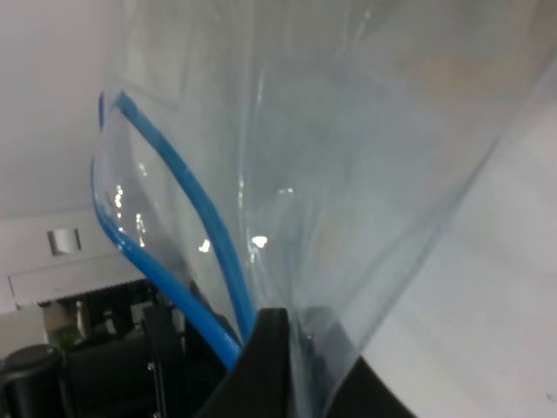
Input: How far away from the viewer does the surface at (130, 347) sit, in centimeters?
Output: 64.7 cm.
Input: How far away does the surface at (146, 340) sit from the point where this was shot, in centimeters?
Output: 65.1 cm.
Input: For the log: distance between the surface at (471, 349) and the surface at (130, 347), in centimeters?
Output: 53.8 cm.
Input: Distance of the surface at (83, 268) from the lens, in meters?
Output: 1.900 m.
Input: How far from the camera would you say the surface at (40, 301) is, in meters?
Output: 1.880 m.
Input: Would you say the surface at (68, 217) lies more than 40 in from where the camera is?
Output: Yes.
